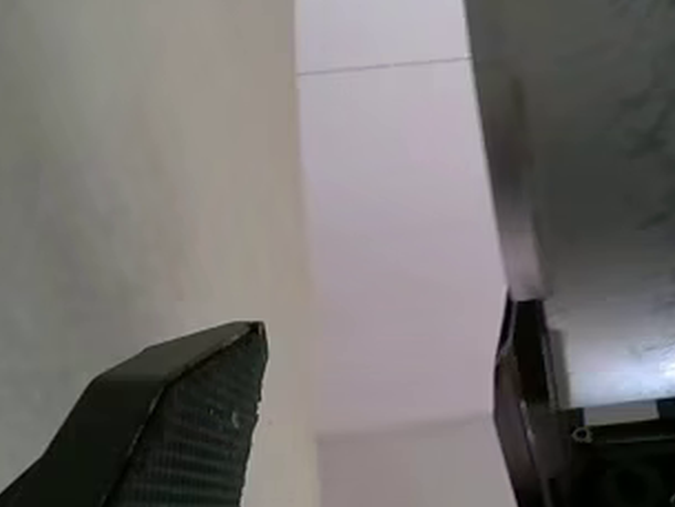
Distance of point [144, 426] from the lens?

7.3 centimeters

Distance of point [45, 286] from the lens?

21.6 centimeters

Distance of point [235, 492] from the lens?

9.7 centimeters

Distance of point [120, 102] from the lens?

29.3 centimeters

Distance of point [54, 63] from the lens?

24.0 centimeters

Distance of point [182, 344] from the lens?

9.5 centimeters

